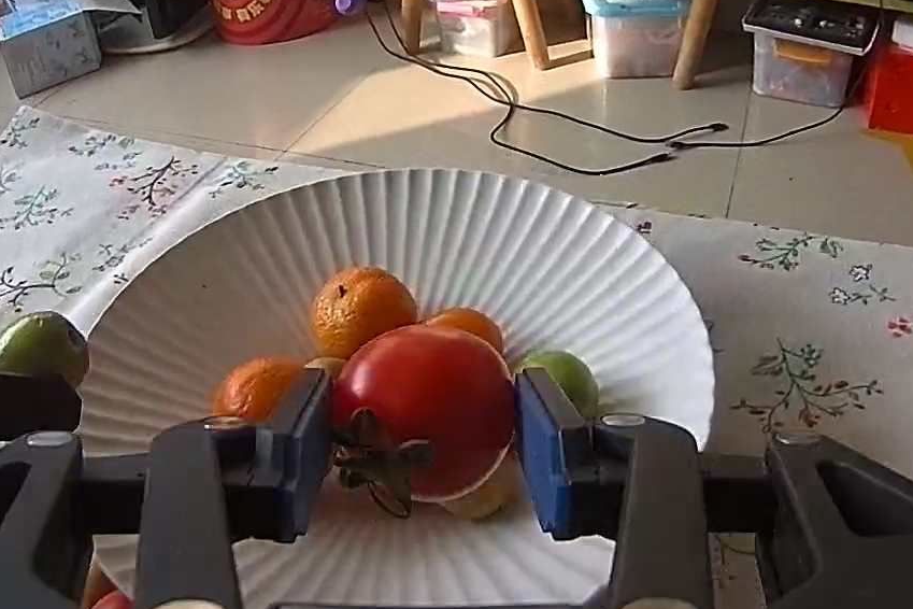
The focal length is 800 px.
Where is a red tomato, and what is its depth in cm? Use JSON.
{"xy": [437, 384], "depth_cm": 12.8}
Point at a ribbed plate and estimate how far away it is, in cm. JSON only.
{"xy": [562, 273], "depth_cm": 28.4}
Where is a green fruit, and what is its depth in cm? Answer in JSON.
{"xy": [42, 345], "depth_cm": 19.0}
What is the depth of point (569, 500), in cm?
9.4
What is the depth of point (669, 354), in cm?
23.5
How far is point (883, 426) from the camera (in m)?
0.236
